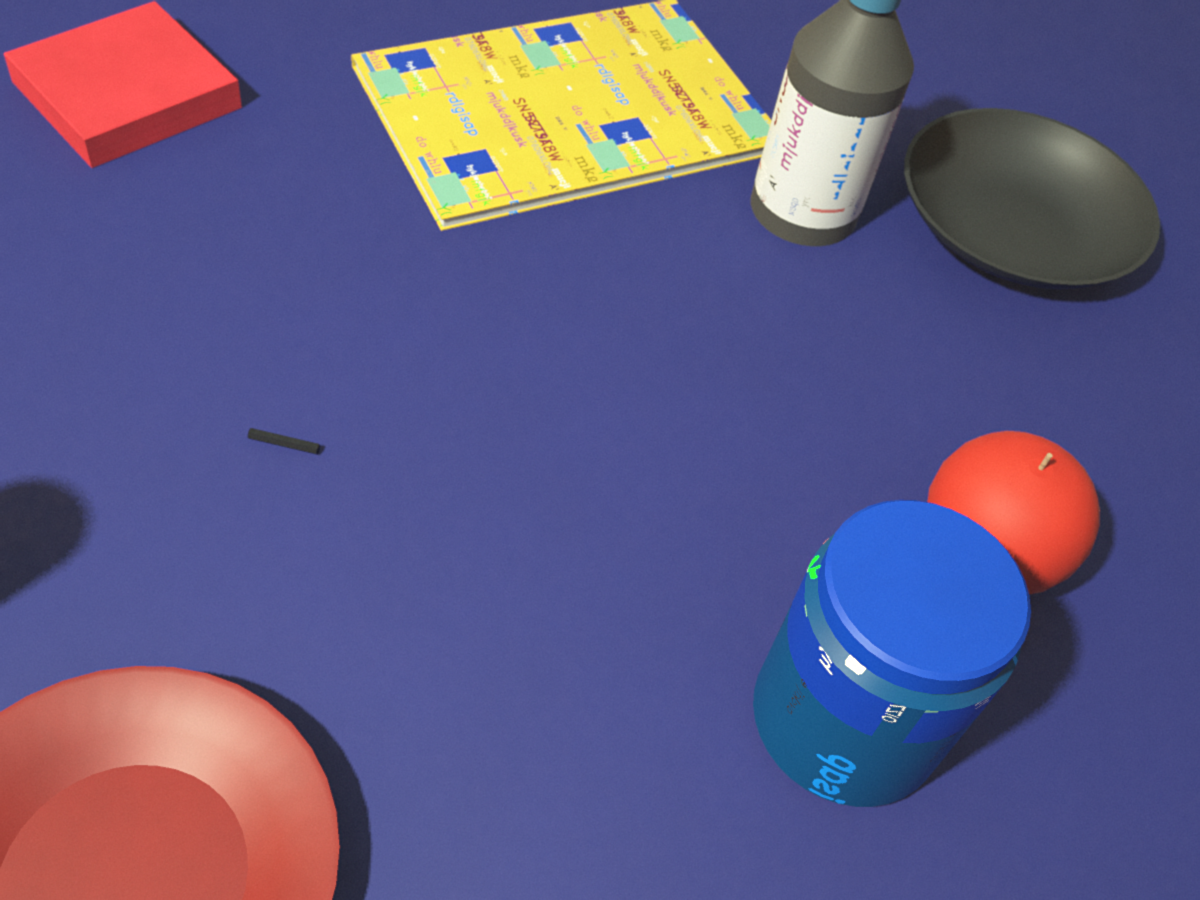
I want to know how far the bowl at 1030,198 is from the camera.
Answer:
About 32.5 in.
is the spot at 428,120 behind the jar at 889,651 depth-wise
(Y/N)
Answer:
Y
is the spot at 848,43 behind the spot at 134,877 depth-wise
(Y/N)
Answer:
Y
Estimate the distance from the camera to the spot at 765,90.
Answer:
It's about 34.2 in away.
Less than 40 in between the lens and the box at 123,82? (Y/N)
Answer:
Y
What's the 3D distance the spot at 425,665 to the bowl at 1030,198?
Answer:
About 20.1 in, straight-line.
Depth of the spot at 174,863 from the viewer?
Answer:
Around 20.0 in.
